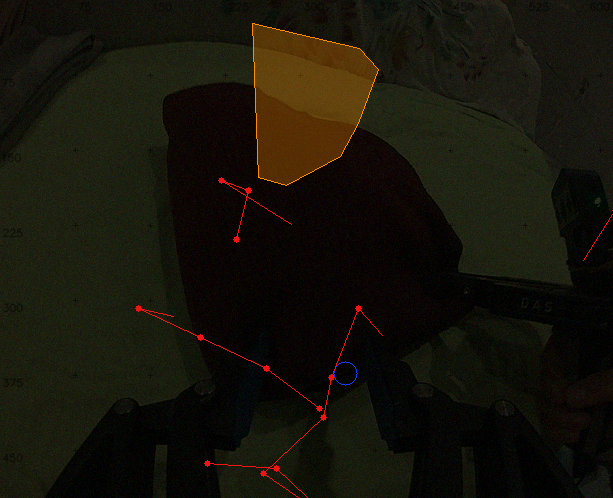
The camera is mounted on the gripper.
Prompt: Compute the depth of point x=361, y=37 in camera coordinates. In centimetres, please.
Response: 49.0

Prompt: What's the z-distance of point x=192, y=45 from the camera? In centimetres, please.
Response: 40.1

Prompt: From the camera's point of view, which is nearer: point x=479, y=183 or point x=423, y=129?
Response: point x=479, y=183

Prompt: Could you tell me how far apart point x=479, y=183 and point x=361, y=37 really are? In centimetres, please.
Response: 40.4

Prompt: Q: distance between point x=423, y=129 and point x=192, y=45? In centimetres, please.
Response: 46.4

